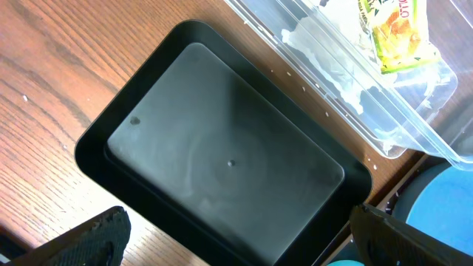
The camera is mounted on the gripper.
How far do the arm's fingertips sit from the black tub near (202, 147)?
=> Approximately 0.188m.
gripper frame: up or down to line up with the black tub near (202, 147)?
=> Down.
